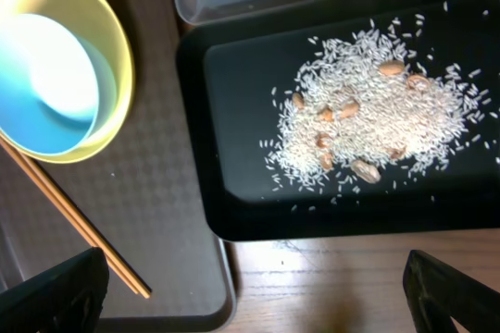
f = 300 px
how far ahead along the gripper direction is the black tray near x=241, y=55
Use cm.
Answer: The black tray near x=241, y=55: 21.5 centimeters.
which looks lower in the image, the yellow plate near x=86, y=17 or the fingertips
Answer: The fingertips are lower in the image.
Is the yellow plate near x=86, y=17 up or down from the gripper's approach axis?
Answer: It's up.
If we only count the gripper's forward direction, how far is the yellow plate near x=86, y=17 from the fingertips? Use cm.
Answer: 24.4 centimeters in the pointing direction.
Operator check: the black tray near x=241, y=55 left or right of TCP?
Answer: Left for the black tray near x=241, y=55.
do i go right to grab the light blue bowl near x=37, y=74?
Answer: No
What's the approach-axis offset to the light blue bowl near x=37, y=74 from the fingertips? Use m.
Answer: That'd be 0.246 meters.
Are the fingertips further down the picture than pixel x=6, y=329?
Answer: No.
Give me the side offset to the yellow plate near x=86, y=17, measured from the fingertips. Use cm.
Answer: 15.9 centimeters to the left, roughly.
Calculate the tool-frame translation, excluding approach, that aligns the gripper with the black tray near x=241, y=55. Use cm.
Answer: Move the gripper 1.1 centimeters to the left and 4.8 centimeters up.
